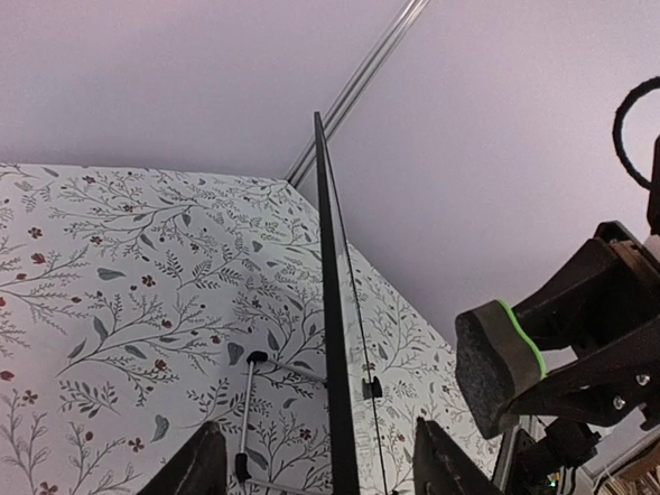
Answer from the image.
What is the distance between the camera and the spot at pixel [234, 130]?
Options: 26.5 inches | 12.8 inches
26.5 inches
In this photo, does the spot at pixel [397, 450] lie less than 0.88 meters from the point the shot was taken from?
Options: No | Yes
Yes
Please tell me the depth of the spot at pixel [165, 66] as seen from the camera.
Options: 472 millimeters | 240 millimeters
472 millimeters
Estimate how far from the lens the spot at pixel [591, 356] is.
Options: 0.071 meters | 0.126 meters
0.126 meters
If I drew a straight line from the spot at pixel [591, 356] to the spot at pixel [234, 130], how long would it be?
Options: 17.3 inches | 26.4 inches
26.4 inches
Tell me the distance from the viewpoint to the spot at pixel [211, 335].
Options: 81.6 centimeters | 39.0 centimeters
39.0 centimeters
